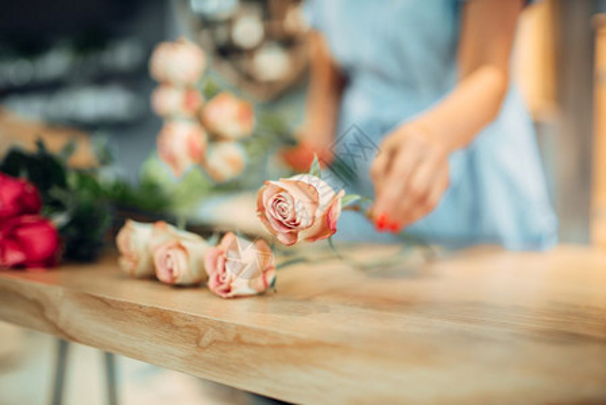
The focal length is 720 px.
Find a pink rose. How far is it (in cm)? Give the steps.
Pixel: (298, 208)
Opposite edges: (257, 204), (340, 212)
Apparent size = sqrt((340 - 257)^2 + (212 - 204)^2) = 83 px
Physical size ≈ 5.3 cm
Depth = focal length * physical size / apparent size = 720 * 5.3 / 83 = 46.0 cm
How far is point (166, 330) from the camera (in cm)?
45.2
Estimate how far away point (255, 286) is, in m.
0.501
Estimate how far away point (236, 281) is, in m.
0.489
